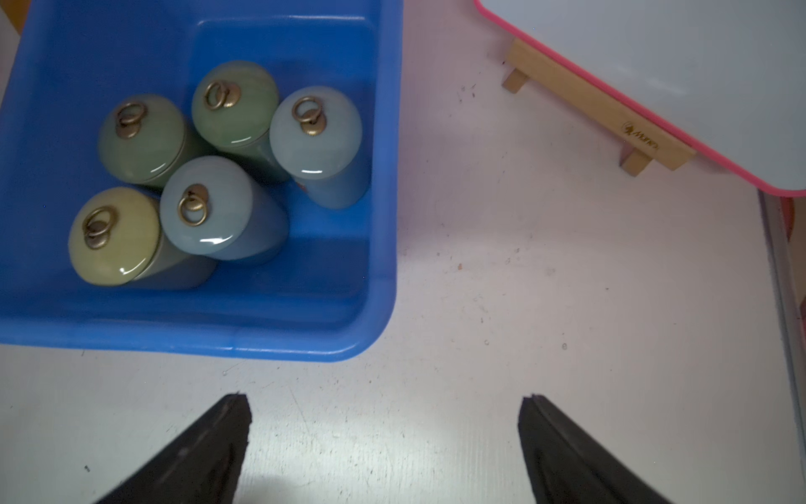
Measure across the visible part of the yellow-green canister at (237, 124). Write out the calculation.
Physical span: about 6.7 cm
Edges: (196, 129), (271, 120)
Span in pixels = sqrt((271 - 196)^2 + (129 - 120)^2) = 76 px
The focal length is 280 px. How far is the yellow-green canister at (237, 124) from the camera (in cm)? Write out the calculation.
Distance from the camera = focal length * physical span / span in pixels = 280 * 6.7 / 76 = 24.7 cm
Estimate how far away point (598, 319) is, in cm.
29.3
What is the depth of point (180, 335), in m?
0.183
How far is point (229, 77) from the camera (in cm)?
24.3
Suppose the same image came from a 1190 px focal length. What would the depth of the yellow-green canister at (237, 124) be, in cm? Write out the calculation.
Distance from the camera = focal length * physical span / span in pixels = 1190 * 6.7 / 76 = 104.9 cm
